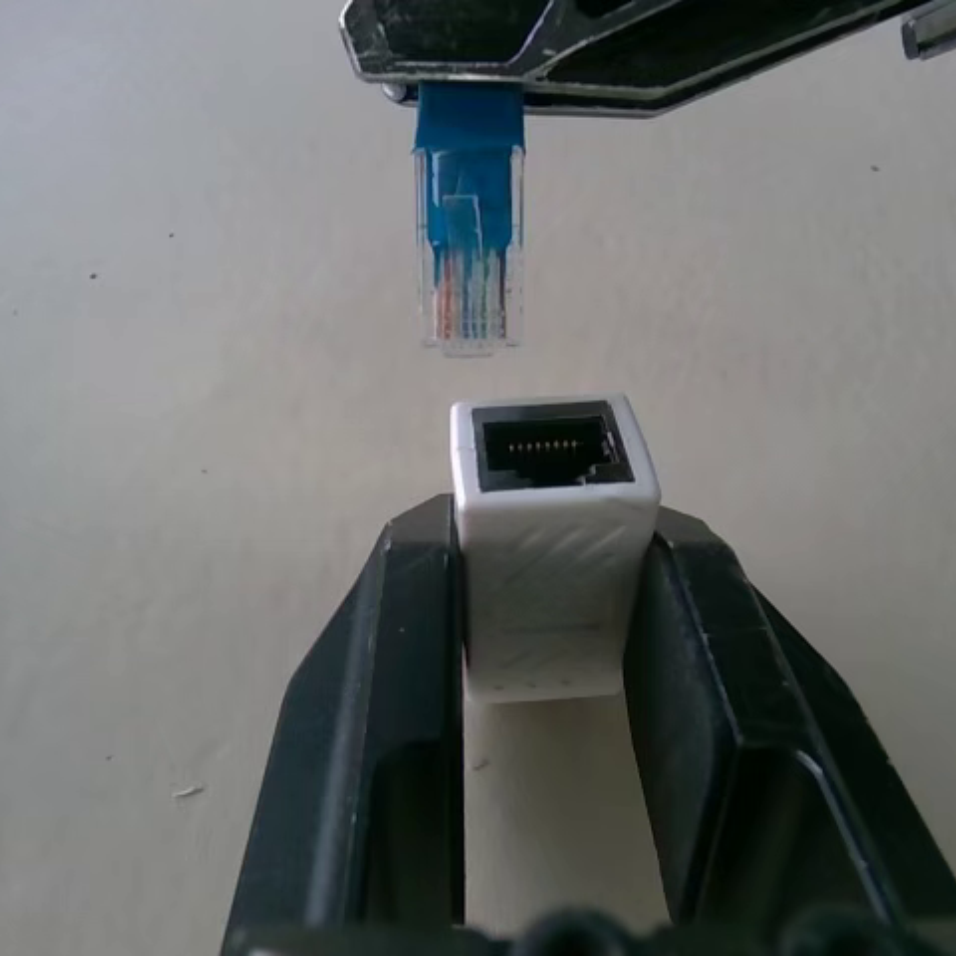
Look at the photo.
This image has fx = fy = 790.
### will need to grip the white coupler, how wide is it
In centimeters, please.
1.9

